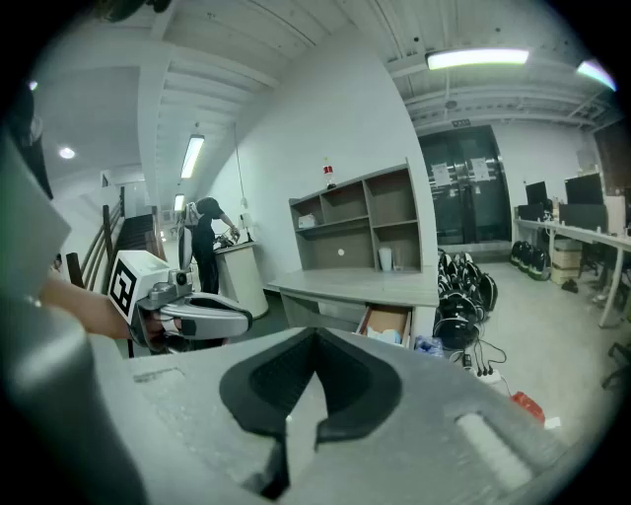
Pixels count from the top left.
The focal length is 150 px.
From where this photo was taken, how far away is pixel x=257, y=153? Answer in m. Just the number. 1.47
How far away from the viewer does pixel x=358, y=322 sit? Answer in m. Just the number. 1.10
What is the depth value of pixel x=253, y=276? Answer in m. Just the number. 1.43
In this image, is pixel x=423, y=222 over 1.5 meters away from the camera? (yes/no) No
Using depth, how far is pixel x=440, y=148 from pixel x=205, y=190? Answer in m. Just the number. 5.35
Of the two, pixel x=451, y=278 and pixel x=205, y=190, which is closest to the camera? pixel x=451, y=278
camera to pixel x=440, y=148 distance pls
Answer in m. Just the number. 2.25
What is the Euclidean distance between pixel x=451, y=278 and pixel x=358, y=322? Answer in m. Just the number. 0.99
